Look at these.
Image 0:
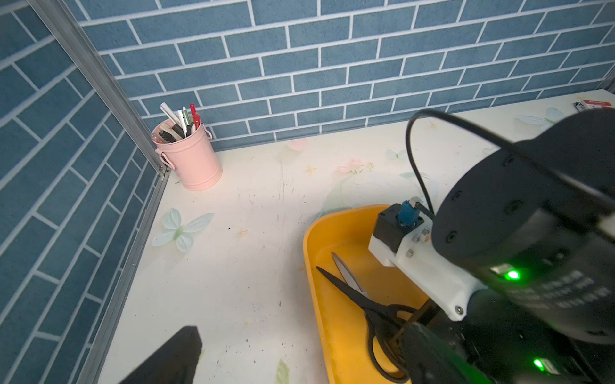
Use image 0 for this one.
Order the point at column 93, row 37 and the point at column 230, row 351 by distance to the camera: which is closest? the point at column 230, row 351
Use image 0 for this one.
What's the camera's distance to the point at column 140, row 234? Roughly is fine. 463 mm
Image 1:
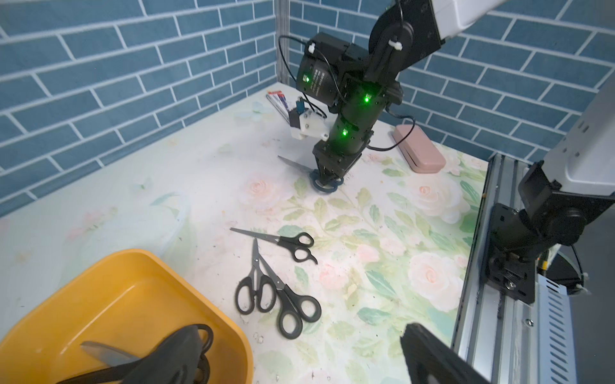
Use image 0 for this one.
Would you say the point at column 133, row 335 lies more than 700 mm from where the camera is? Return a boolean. false
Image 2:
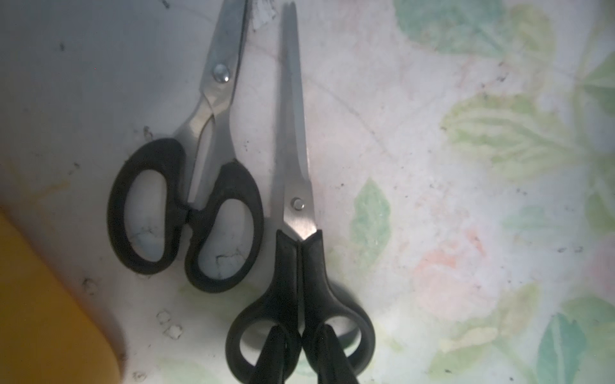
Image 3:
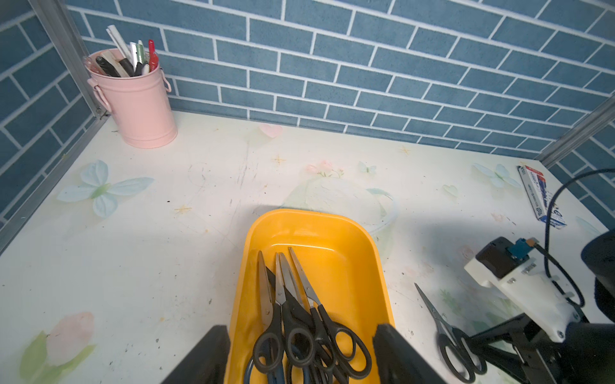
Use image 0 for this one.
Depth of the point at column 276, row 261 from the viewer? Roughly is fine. 356 mm
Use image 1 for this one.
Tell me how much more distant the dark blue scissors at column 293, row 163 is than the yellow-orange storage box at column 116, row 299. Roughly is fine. 197 mm
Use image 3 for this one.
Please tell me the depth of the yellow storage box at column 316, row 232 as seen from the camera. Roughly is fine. 316 mm
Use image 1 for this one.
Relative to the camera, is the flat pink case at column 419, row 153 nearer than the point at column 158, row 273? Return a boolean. false
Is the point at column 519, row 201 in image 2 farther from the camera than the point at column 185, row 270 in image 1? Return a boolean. false
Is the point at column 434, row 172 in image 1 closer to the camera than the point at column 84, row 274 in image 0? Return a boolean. false
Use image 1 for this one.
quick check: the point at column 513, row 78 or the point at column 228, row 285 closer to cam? the point at column 228, row 285
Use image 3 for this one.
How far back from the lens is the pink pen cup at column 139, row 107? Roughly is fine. 348 mm
